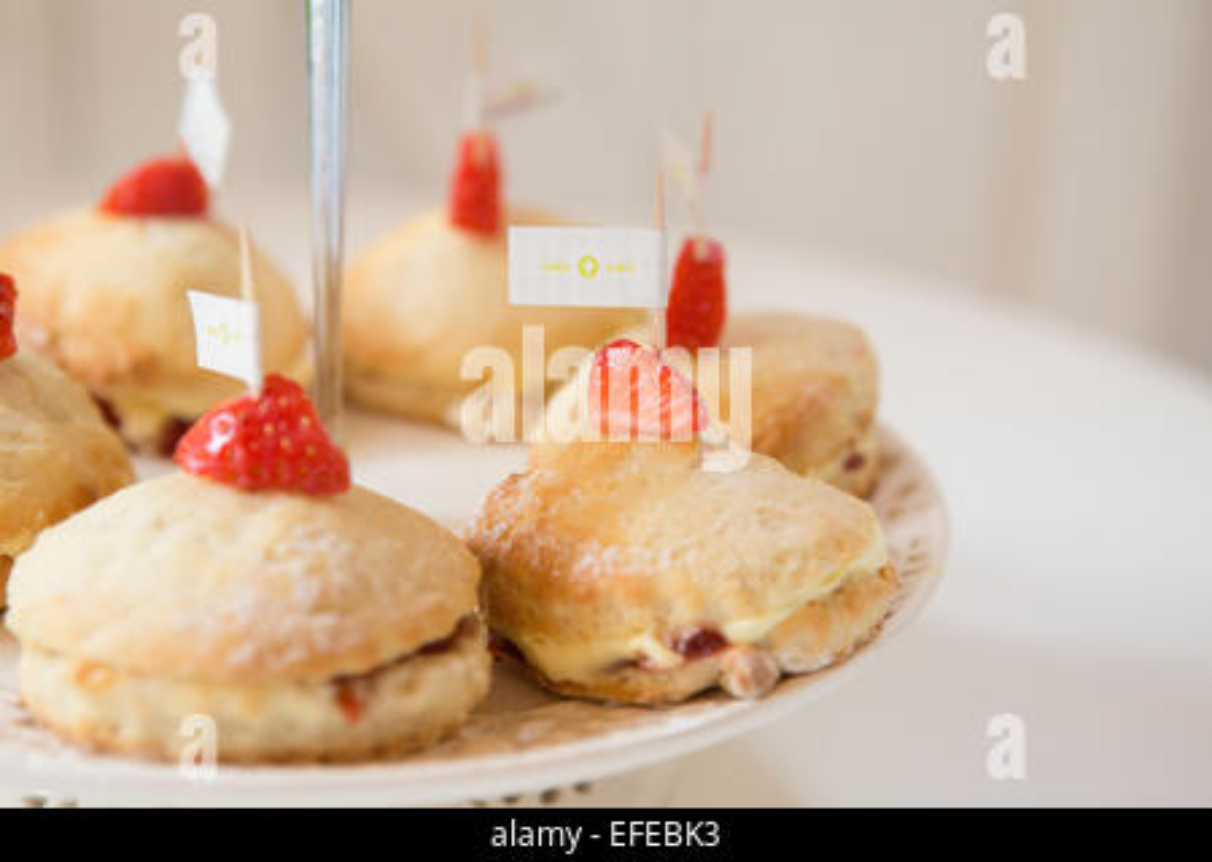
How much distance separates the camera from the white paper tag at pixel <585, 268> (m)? 0.366 metres
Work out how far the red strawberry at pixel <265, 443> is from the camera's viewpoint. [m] 0.348 metres
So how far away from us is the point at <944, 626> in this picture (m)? 0.496 metres
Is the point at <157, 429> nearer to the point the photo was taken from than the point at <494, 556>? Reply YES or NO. NO
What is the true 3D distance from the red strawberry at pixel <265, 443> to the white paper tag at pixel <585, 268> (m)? 0.058 metres
